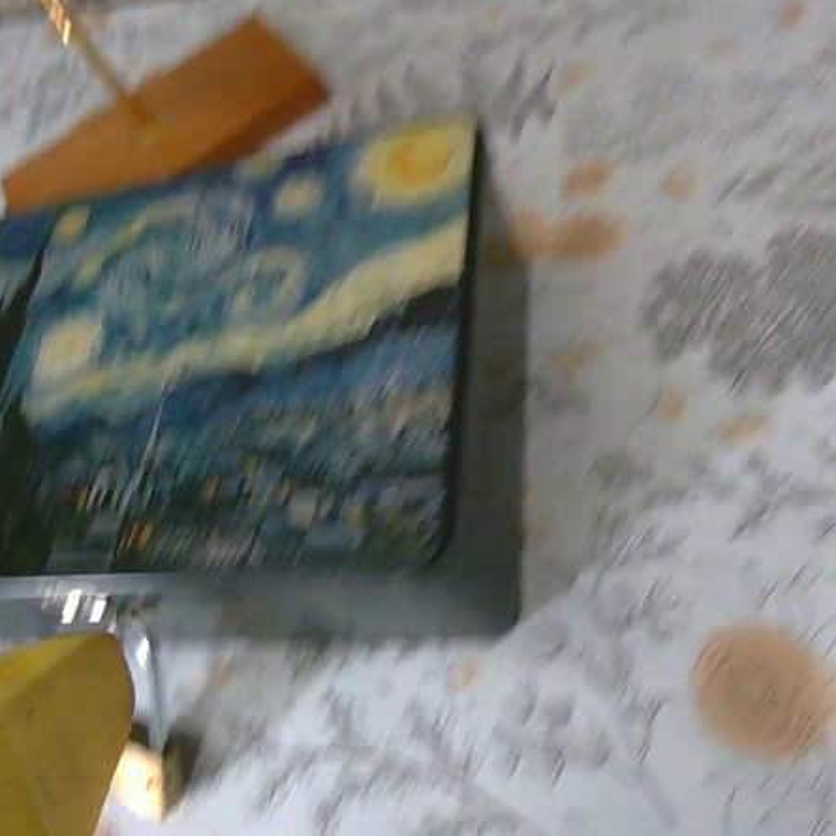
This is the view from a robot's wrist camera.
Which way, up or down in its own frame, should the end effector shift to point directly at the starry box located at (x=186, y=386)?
down
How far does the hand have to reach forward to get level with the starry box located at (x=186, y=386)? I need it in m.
0.151 m
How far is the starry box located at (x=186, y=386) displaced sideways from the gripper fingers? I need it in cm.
left 9.8 cm
